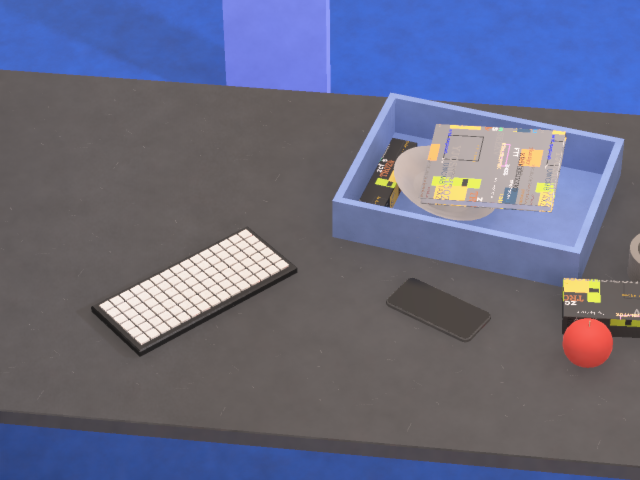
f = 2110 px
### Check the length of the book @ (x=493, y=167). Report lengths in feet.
0.7 feet.

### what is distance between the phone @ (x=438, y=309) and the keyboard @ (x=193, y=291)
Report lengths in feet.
1.2 feet

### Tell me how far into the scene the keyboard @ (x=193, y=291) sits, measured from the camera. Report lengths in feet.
Maybe 10.7 feet.

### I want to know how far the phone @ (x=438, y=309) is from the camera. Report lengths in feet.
It's roughly 10.6 feet from the lens.

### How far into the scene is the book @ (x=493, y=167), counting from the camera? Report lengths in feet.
I'd say 11.0 feet.

